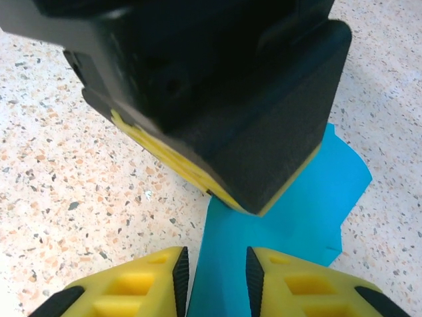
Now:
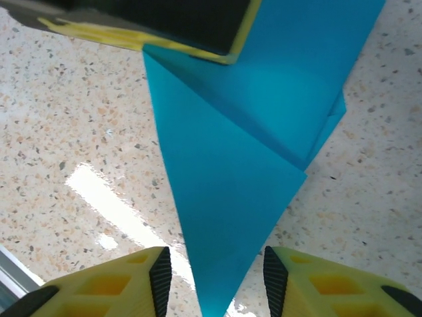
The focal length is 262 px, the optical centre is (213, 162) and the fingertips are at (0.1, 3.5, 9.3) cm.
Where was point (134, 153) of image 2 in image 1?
[165, 227]
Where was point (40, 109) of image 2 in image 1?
[84, 140]
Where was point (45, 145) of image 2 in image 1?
[67, 176]
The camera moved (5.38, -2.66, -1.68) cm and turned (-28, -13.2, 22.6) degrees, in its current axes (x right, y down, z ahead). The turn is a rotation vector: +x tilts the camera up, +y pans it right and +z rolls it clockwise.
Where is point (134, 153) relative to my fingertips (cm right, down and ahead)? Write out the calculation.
Match in image 1: (165, 227)
Lens distortion: small
Without the rotation = (165, 227) rotated by (28, 13.2, -22.6) degrees = (228, 100)
Parallax in x = 228 - 134 = 94 px
Pixels from centre = 228 - 213 = 15 px
Depth = (focal length * move right - pixels from centre * move ahead) / parallax = (262 * 5.38 - 15 * (-1.68)) / 94 = (1409.56 - (-25.2)) / 94 = 1434.76 / 94 = 15.3 cm
Right of the camera = (x - centre x) * depth / focal length = (134 - 213) * 15.3 / 262 = -4.6 cm
Down from the camera = (y - centre y) * depth / focal length = (153 - 162) * 15.3 / 262 = -0.5 cm
From the fingertips = (right, down, depth) - fingertips = (-4.6, -0.5, 15.3) - (0.1, 3.5, 9.3) = (-4.7, -4.0, 6.0) cm
Is that point where the fingertips would close? no
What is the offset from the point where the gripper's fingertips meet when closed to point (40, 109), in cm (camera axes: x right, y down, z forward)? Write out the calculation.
Match in image 1: (84, 140)
Lens distortion: small
Without the rotation = (84, 140) rotated by (28, 13.2, -22.6) degrees = (117, 52)
Parallax in x = 117 - 40 = 77 px
Pixels from centre = 117 - 213 = -96 px
Depth = (focal length * move right - pixels from centre * move ahead) / parallax = (262 * 5.38 - (-96) * (-1.68)) / 77 = (1409.56 - 161.28) / 77 = 1248.28 / 77 = 16.2 cm
Right of the camera: about -10.9 cm
Down from the camera: about -3.3 cm
From the fingertips = (right, down, depth) - fingertips = (-10.9, -3.3, 16.2) - (0.1, 3.5, 9.3) = (-11.0, -6.8, 6.9) cm
Is that point where the fingertips would close? no
